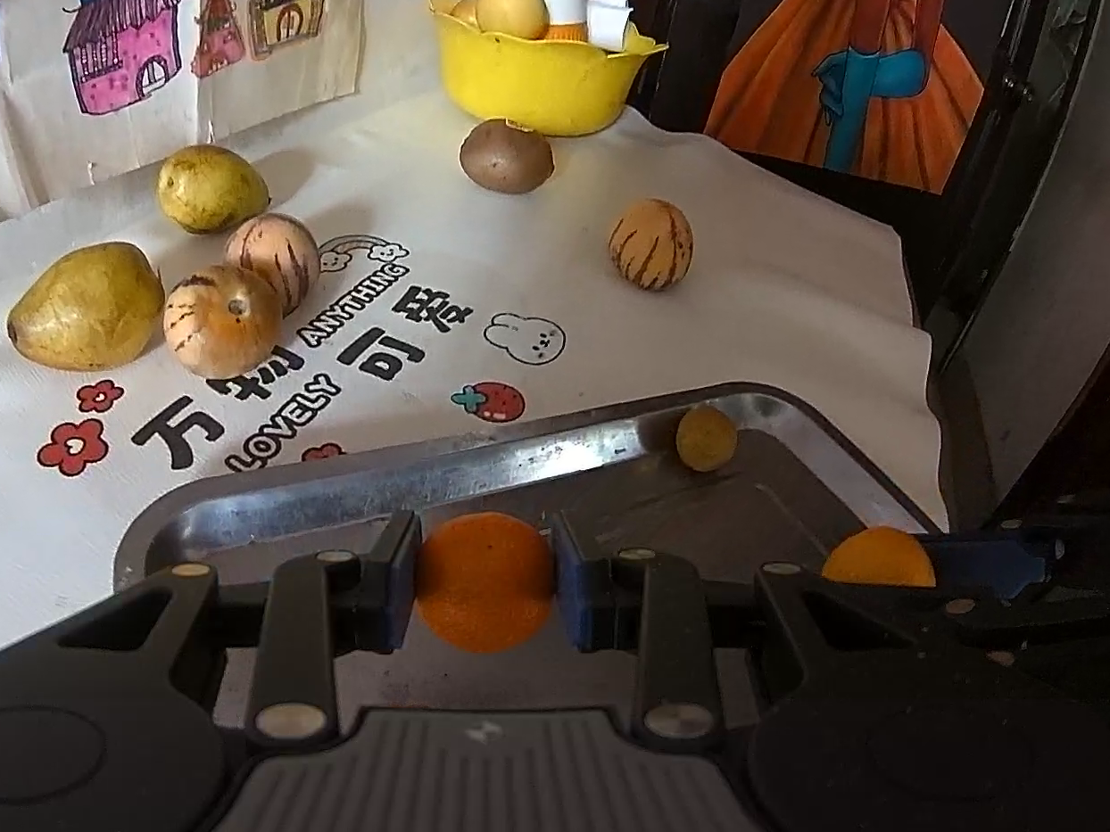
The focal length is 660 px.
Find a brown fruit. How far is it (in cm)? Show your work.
Location: (650, 243)
Edge pixels: (618, 221), (688, 268)
Apparent span = sqrt((688 - 618)**2 + (268 - 221)**2) = 84 px
Physical span ~ 4.9 cm
Distance from the camera = focal length * physical span / apparent span = 660 * 4.9 / 84 = 38.5 cm
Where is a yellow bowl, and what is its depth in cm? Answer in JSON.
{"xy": [550, 86], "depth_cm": 50.0}
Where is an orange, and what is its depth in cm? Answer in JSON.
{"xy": [486, 569], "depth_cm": 12.7}
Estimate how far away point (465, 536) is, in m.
0.133
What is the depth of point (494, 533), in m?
0.134
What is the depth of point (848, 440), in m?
0.279
